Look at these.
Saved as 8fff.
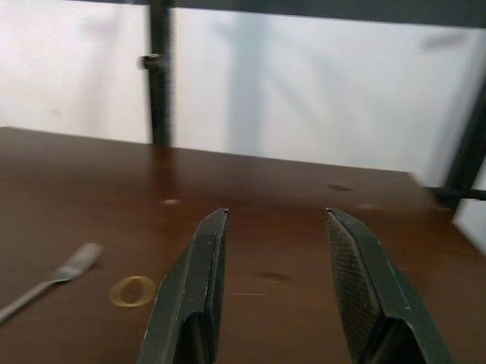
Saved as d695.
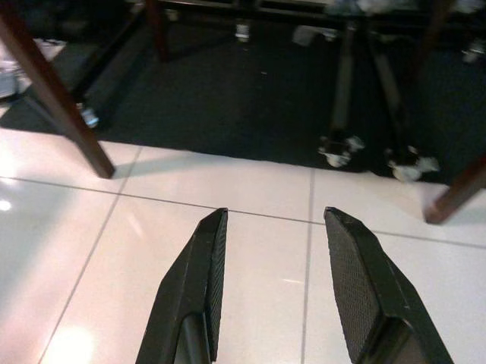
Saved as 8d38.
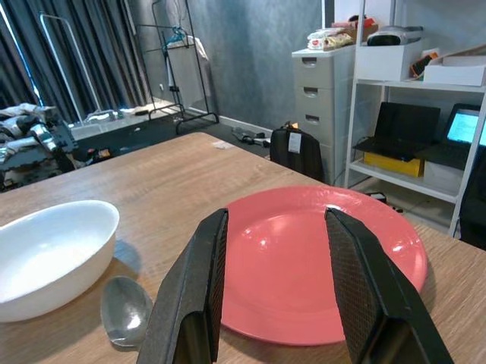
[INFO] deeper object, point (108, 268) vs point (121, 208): Point (121, 208)
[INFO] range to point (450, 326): 208 millimeters
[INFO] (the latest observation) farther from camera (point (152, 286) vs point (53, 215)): Point (53, 215)
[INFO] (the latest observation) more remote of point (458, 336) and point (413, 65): Point (413, 65)
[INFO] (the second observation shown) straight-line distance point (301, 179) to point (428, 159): 335 millimeters
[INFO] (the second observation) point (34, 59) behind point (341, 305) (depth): 458 millimeters
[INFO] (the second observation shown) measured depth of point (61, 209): 814 millimeters
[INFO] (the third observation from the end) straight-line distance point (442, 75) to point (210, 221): 951 millimeters
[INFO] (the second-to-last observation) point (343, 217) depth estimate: 98 millimeters
